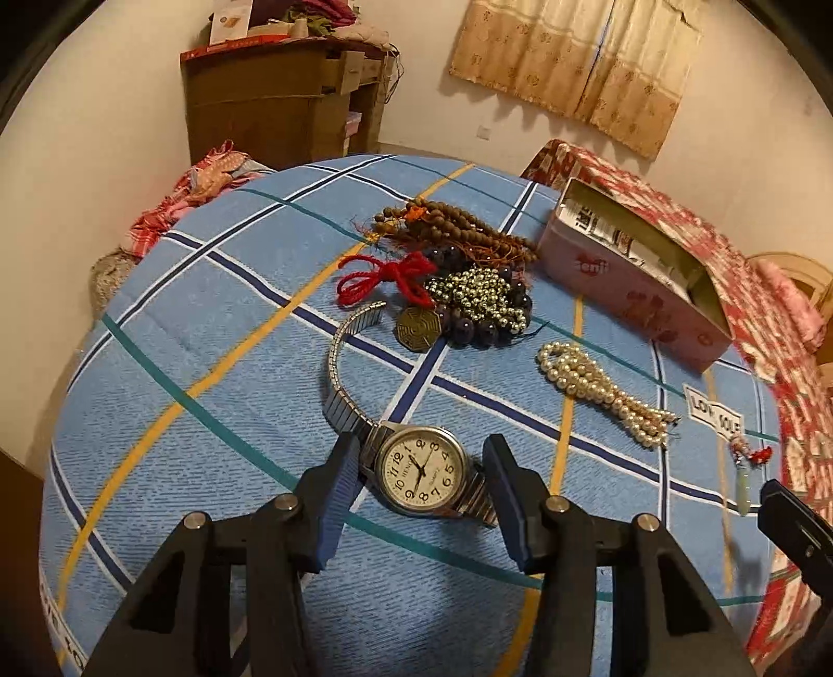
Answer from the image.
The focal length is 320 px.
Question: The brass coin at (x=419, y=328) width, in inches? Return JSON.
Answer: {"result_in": 0.9}

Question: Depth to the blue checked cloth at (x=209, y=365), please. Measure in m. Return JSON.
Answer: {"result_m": 0.123}

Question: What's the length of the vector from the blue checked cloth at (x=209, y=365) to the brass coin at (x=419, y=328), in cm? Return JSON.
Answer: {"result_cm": 10.5}

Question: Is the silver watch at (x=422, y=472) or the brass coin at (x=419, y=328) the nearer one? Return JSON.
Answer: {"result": "silver watch"}

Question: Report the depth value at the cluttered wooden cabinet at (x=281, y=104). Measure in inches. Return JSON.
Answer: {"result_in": 28.7}

